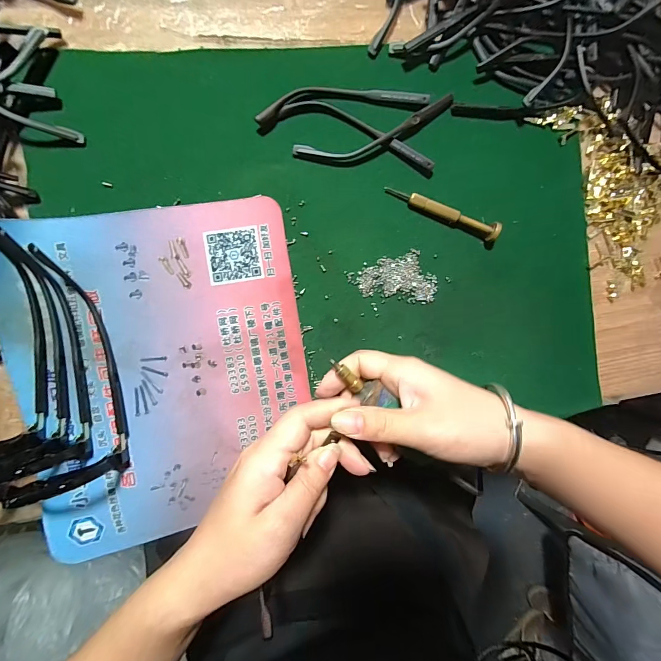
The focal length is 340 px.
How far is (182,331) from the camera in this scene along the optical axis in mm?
246

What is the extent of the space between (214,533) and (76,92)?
0.298 meters

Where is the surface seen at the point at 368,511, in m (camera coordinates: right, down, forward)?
(0.039, 0.182, 0.341)

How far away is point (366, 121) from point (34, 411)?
313mm

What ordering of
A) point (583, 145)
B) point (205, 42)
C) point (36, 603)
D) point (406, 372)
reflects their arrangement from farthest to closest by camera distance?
point (36, 603) > point (583, 145) > point (205, 42) > point (406, 372)

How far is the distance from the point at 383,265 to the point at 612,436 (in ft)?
2.496

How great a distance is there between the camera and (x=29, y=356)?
227 millimetres

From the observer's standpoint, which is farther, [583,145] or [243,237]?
[583,145]

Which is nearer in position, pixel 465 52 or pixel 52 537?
pixel 52 537

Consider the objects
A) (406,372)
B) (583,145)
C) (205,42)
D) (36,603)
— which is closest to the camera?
(406,372)

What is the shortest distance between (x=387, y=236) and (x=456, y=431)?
0.153m

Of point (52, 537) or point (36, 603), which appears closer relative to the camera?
point (52, 537)

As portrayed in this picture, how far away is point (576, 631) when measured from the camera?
96.0 centimetres

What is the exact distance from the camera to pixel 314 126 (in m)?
0.250

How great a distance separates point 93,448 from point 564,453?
308mm

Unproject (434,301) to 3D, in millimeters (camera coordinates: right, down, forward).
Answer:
(84, -23, 271)

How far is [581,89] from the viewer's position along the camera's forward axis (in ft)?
0.875

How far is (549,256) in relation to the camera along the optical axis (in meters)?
0.283

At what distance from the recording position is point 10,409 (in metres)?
0.237

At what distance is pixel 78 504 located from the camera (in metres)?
0.241

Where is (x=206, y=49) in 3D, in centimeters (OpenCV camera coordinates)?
(-8.9, -20.2, 24.0)

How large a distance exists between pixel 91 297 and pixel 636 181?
0.439 meters

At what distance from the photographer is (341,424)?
0.197 meters
